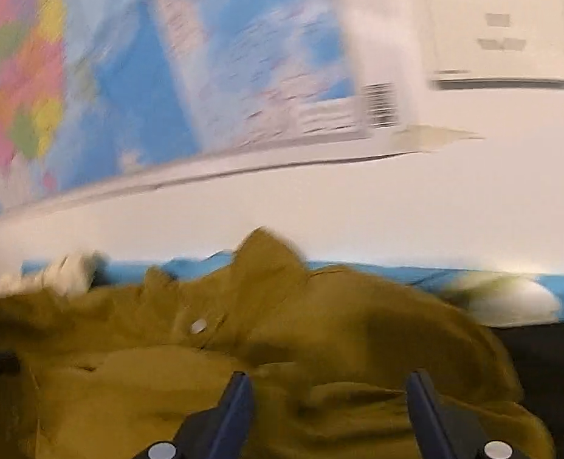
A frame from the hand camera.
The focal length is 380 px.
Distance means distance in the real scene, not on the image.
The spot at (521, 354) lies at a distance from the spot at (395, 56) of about 19.2 centimeters.
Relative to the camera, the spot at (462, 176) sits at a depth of 21.4 centimeters.
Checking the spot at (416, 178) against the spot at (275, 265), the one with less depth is the spot at (416, 178).
